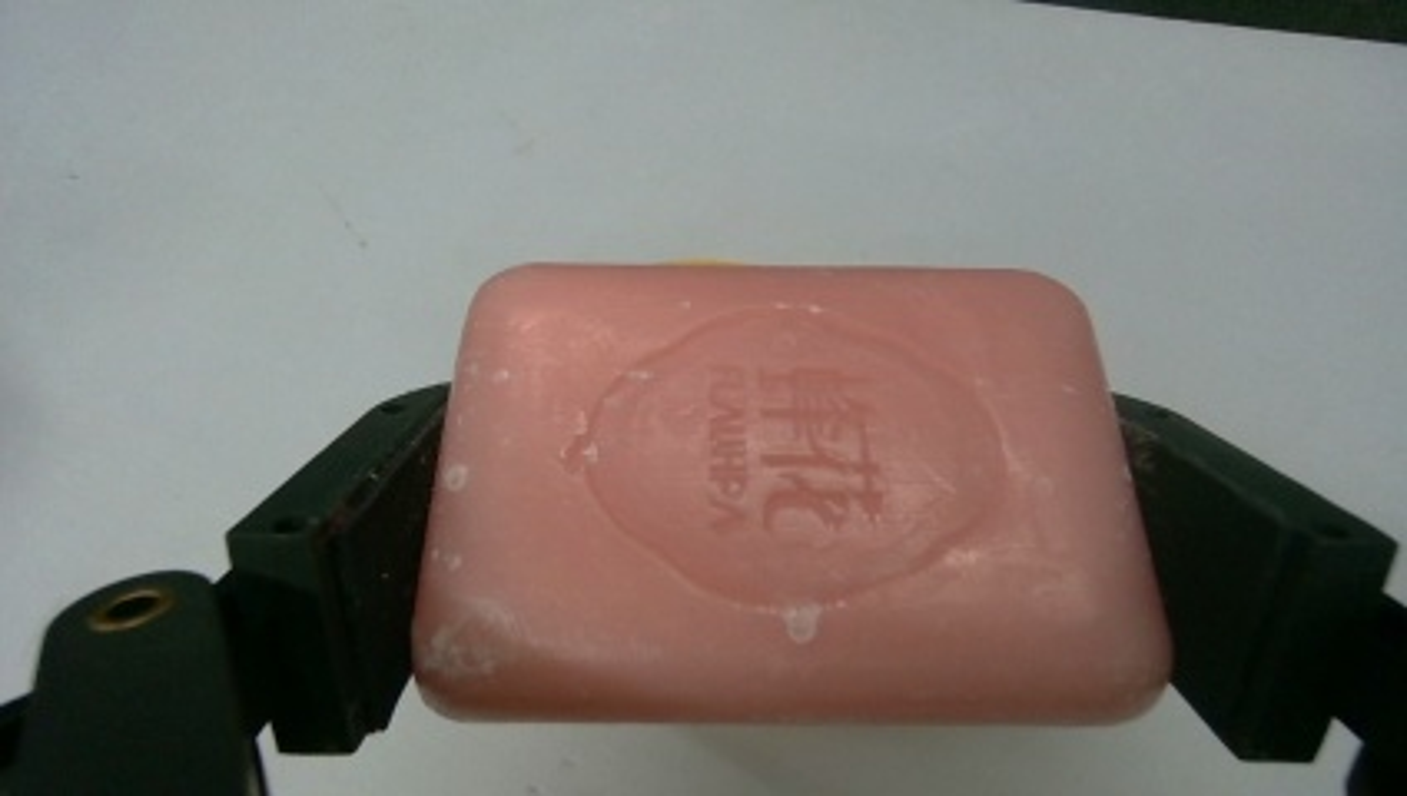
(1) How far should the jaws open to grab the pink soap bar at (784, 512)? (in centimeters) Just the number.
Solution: 4.8
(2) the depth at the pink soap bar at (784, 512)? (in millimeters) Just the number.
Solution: 72
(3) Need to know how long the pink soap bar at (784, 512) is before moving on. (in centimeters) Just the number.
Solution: 7.3
